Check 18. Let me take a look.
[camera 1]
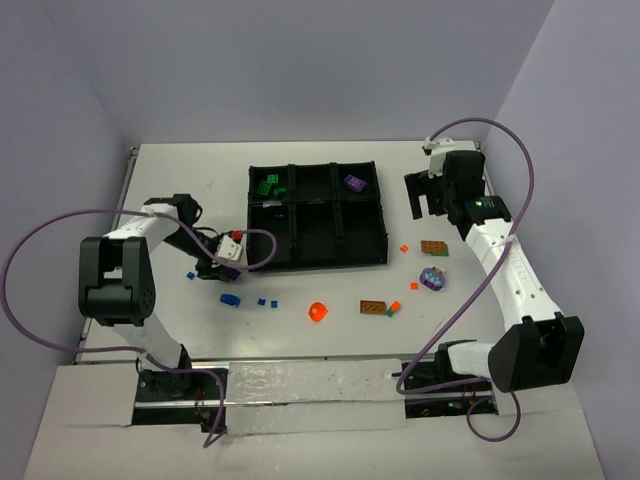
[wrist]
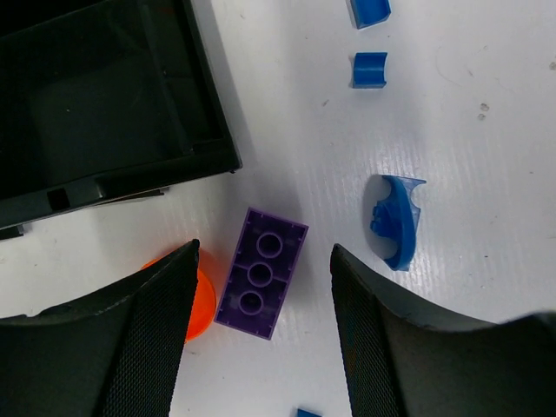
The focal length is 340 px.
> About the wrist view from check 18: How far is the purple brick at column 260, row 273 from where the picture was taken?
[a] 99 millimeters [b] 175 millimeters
[b] 175 millimeters
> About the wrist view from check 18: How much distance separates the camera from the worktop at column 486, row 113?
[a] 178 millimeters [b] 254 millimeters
[a] 178 millimeters
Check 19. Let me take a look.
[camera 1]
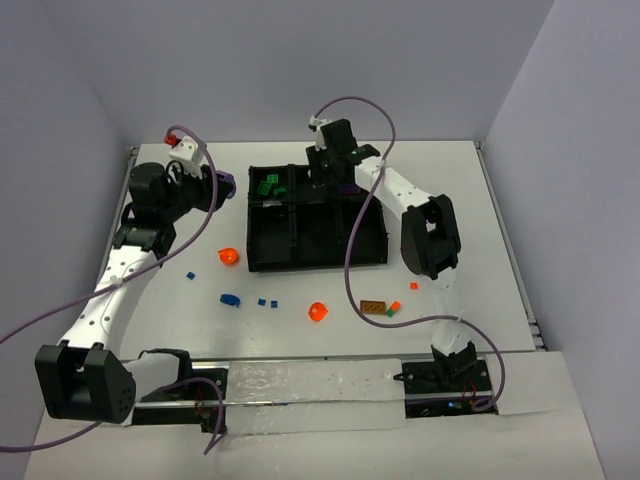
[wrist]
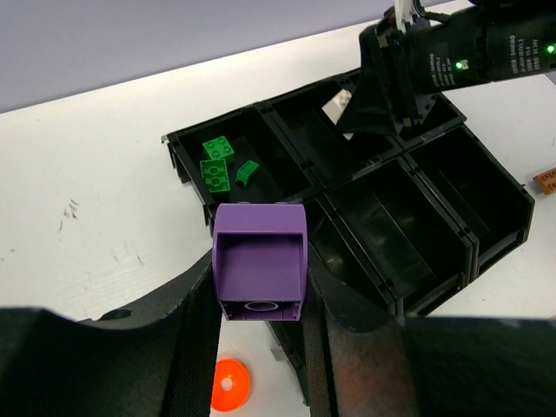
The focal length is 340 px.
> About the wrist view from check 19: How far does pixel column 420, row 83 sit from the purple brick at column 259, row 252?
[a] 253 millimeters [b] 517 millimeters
[a] 253 millimeters
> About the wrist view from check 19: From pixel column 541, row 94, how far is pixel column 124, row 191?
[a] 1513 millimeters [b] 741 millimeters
[b] 741 millimeters
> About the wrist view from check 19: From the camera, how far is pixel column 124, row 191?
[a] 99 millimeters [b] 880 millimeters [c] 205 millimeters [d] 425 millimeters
[d] 425 millimeters
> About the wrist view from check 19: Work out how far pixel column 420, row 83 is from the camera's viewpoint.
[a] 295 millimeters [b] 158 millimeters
[a] 295 millimeters
